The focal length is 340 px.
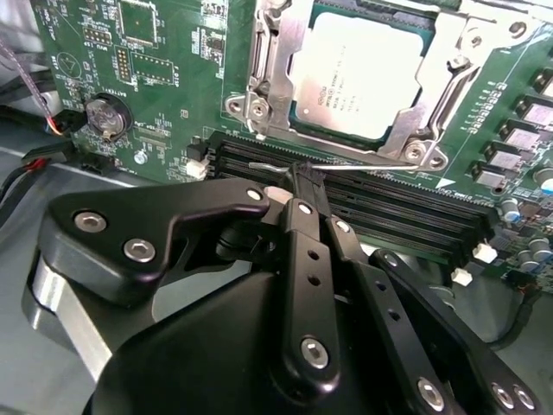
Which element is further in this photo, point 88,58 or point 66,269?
point 88,58

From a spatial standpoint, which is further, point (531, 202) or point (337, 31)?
point (531, 202)

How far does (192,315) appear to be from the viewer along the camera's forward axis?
0.07 meters

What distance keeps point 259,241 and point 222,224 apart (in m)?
0.01

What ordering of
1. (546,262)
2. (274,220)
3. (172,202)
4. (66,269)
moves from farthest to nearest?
(546,262)
(274,220)
(172,202)
(66,269)

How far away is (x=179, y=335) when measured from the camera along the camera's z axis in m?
0.06

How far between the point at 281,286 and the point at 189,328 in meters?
0.03

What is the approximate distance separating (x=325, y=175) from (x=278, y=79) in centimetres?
5.2

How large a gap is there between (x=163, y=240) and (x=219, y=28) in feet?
0.32

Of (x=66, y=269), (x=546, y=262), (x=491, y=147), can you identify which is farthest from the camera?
(x=546, y=262)

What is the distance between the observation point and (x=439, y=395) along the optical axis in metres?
0.07

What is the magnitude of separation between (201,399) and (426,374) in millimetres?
46

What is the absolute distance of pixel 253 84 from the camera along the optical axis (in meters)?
0.14

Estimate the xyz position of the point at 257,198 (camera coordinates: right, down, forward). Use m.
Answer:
(-0.006, -0.002, 0.113)

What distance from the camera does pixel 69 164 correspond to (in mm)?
201

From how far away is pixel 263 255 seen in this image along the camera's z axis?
0.11 m

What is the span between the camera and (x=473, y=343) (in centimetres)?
8.7

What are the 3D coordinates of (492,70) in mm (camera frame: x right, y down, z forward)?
(79, -49, 122)

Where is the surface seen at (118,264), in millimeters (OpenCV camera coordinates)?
(-31, 12, 67)

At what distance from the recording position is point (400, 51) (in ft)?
0.39

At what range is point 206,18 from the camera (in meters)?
0.13

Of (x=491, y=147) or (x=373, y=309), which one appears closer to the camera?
(x=373, y=309)

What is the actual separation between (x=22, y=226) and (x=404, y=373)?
0.18 metres
